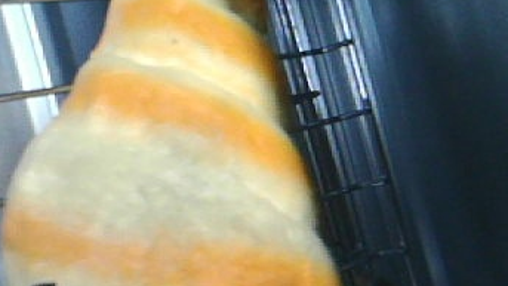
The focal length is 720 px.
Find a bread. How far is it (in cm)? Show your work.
Location: (160, 203)
Edges: (3, 245), (312, 199)
Size in pixels = sqrt((312 - 3)**2 + (245 - 199)**2) = 312 px
True size ~ 7.2 cm
Depth = focal length * true size / size in pixels = 720 * 7.2 / 312 = 16.6 cm
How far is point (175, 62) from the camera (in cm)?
17.6
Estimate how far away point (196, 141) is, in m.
0.163
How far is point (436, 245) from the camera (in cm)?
33.5
